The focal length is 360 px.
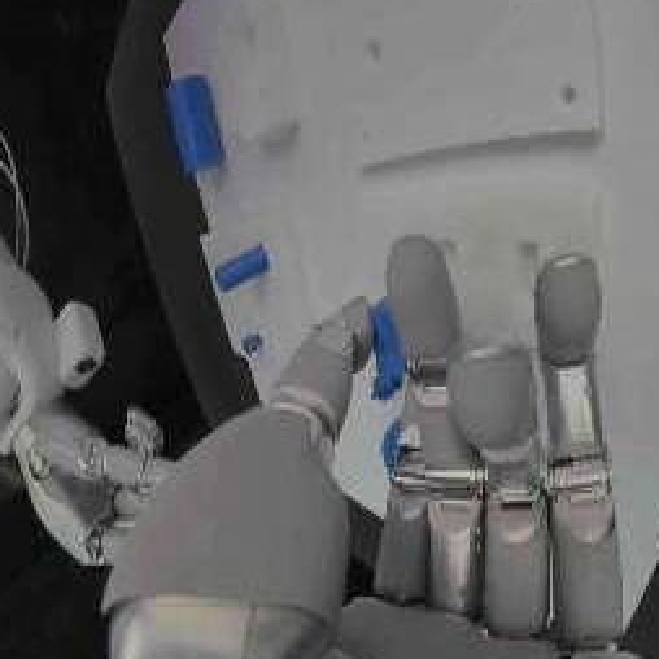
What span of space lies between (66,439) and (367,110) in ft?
0.87

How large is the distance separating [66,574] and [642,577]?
119.6 cm

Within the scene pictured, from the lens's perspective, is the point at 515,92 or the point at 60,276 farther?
the point at 60,276

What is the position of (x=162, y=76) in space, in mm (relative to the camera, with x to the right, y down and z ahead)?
(-184, -225, 338)

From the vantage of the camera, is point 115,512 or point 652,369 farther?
point 115,512

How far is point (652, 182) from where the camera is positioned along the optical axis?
0.276 feet

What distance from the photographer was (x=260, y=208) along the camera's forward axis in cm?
26.0

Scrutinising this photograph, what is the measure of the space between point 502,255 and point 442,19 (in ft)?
0.26

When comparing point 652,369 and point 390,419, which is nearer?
point 652,369

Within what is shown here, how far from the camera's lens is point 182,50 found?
0.897ft

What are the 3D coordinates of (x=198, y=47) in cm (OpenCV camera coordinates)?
(-11.0, -18.8, 25.5)

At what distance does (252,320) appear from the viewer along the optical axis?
295 millimetres

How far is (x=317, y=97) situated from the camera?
18.4 centimetres

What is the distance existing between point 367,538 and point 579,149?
31.2 cm

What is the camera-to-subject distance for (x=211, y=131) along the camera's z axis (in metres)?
0.26

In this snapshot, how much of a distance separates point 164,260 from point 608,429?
0.52m

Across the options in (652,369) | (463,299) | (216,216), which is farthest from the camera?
(216,216)

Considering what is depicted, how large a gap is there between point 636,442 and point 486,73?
0.13 metres

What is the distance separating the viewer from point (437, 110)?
133mm

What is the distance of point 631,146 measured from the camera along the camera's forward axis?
8.7cm

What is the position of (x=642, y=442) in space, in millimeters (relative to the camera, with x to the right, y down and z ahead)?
(128, 32, 105)

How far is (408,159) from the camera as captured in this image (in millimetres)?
157

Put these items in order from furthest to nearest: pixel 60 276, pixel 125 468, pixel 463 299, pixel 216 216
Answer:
pixel 60 276, pixel 216 216, pixel 125 468, pixel 463 299
